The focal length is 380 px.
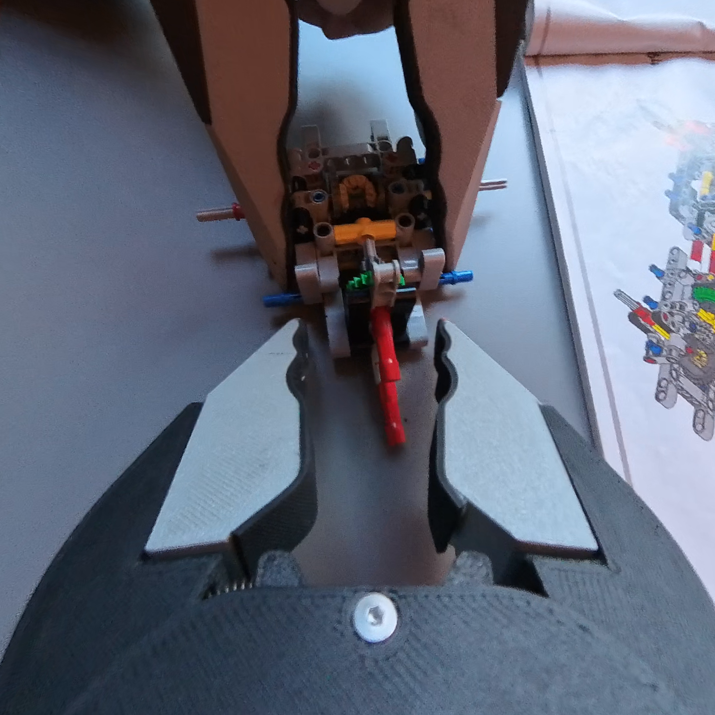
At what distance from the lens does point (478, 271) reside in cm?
16.8

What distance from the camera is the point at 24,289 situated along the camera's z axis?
173 millimetres

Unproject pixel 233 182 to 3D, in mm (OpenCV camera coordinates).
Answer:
(-42, -61, 131)

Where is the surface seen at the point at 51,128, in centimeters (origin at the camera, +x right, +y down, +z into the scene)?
(-15.5, -11.8, 19.9)

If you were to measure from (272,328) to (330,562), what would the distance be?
0.311ft

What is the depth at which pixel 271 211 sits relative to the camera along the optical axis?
133mm

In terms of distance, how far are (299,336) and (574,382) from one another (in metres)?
0.11

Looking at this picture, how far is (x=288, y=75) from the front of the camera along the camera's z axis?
112 millimetres

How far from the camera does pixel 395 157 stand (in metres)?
0.16

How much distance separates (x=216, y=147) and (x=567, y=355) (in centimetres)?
15.3

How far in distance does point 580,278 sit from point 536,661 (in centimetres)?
15.7

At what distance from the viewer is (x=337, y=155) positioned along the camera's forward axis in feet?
0.55

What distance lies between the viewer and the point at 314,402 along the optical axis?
0.15 meters

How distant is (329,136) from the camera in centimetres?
19.2

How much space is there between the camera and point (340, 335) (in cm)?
14.8

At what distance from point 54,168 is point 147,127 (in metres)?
0.05

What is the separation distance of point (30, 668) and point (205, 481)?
1.24 inches

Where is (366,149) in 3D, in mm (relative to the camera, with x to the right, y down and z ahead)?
(5, -94, 169)
